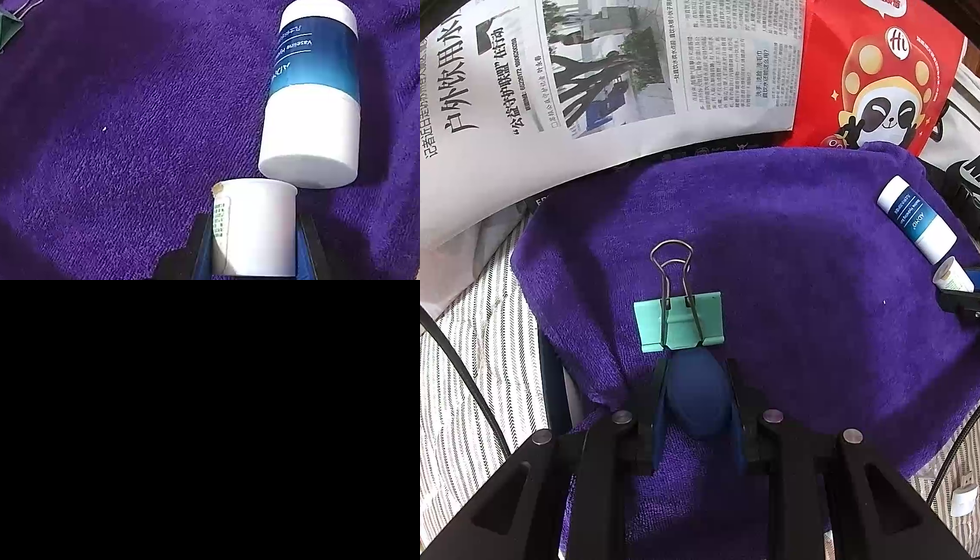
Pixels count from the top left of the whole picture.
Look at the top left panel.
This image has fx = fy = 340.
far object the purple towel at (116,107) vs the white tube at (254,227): The purple towel.
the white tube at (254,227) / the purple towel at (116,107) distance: 9 cm.
